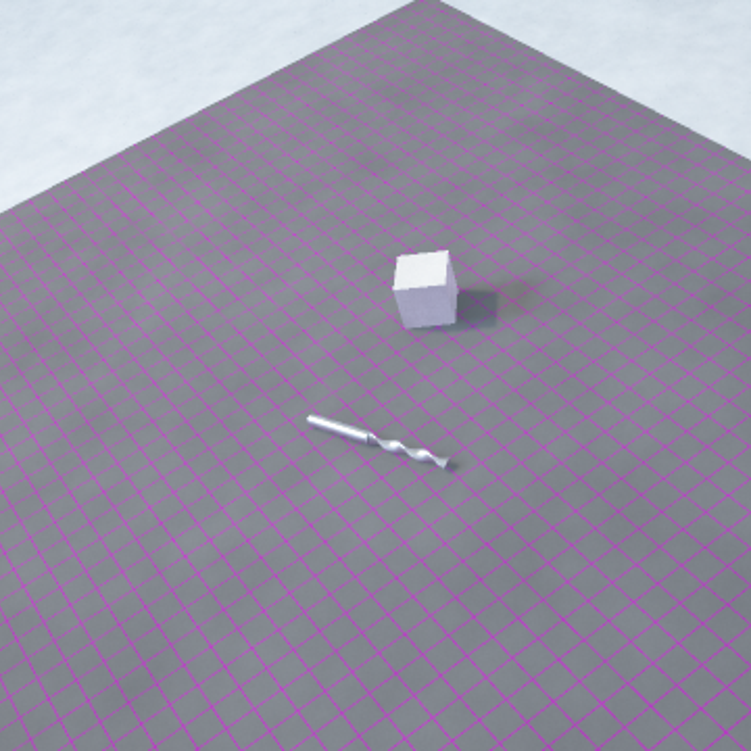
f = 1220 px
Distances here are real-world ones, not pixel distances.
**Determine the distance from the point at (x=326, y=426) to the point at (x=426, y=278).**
Roughly 3 inches

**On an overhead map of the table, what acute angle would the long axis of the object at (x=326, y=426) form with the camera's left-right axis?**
Roughly 33°

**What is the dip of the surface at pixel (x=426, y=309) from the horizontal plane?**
Roughly 90°

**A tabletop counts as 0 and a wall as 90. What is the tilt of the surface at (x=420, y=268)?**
Roughly 0°

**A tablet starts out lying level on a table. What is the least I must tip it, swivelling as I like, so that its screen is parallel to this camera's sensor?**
Roughly 48°

